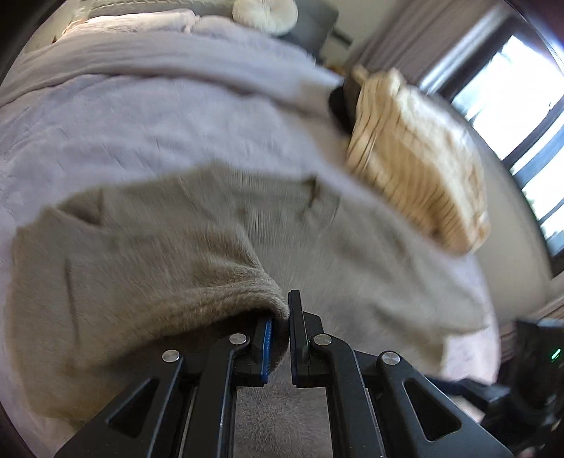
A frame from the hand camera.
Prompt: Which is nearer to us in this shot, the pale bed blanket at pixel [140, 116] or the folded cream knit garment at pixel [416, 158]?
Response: The pale bed blanket is closest.

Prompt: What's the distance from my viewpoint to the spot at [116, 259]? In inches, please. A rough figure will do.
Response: 5 in from the camera.

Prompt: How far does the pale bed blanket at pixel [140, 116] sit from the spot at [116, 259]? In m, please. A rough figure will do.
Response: Around 0.23 m.

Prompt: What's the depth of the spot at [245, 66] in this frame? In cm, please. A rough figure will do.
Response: Around 38 cm.

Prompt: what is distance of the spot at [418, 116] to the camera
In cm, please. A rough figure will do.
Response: 38 cm.

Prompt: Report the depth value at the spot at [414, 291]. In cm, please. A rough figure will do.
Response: About 30 cm from the camera.

